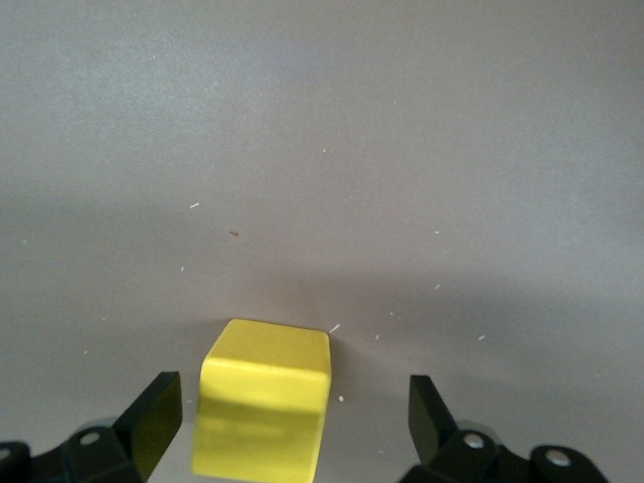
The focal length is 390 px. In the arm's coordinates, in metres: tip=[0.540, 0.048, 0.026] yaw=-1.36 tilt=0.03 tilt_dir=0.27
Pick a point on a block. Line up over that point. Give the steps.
Block: pixel (264, 408)
Going straight down, the gripper lands at: (298, 384)
Offset right in the image ≈ -0.013 m
Offset up in the image ≈ -0.001 m
Image right, in the arm's axes = (cos(yaw), sin(yaw)) = (cos(-1.36), sin(-1.36)) = (0.209, -0.978)
Image up, in the arm's axes = (-sin(yaw), cos(yaw)) = (0.978, 0.209)
Move = offset right × image right + offset up × image up = -0.013 × (0.209, -0.978) + (-0.001) × (0.978, 0.209) = (-0.004, 0.013) m
Goal = tip + move = (0.540, 0.048) + (-0.004, 0.013) = (0.536, 0.061) m
Length of the move = √((-0.004)² + 0.013²) = 0.014 m
Lined up already (within 0.02 m)? 0.014 < 0.02, so yes
